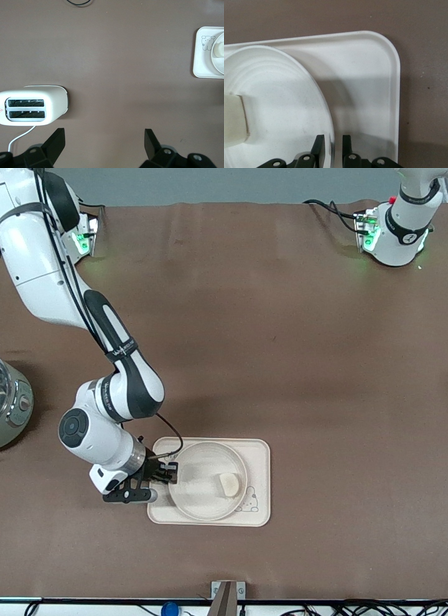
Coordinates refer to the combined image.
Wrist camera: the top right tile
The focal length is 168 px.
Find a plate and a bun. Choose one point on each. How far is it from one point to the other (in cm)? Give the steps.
Plate: at (283, 87), depth ≈ 19.9 cm
Bun: at (224, 122), depth ≈ 19.1 cm
Difference in the image plane ≈ 7.7 cm
Depth difference = 19.9 - 19.1 = 0.8 cm
Distance = √(difference in the image plane² + depth difference²) = √(7.7² + 0.8²) = 7.7 cm
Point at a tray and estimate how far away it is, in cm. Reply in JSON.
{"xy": [369, 74], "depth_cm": 16.4}
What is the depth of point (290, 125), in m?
0.196
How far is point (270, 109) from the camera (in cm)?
20.6
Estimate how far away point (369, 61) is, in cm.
16.4
